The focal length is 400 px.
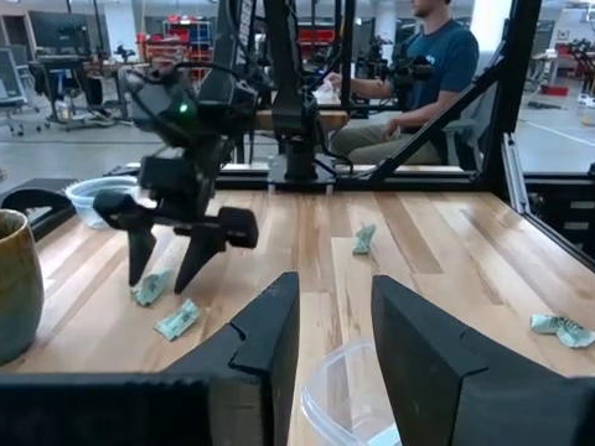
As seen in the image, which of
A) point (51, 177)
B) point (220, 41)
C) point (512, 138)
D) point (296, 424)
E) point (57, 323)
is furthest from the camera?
point (51, 177)

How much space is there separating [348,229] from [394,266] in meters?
0.12

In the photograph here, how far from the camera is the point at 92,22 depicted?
4.42 m

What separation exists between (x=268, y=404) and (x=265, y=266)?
43.7 centimetres

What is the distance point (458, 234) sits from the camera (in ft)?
1.89

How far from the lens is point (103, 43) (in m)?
4.43

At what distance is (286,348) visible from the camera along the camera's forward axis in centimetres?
7.7

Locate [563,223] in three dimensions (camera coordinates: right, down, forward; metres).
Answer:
(0.497, 0.001, 0.736)

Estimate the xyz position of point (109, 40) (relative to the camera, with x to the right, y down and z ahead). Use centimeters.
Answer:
(-206.9, -201.5, 443.7)

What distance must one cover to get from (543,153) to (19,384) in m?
3.77

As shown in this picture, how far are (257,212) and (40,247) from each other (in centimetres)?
30.7

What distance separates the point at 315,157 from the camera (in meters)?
0.75

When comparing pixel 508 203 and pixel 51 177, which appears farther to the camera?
pixel 51 177

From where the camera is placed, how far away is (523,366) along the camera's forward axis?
2.36 inches

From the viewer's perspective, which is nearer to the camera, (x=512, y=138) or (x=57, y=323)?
(x=57, y=323)

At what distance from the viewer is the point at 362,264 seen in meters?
0.50

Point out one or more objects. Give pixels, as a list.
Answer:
- seated person (431,74)

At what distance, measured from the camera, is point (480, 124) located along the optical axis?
750mm
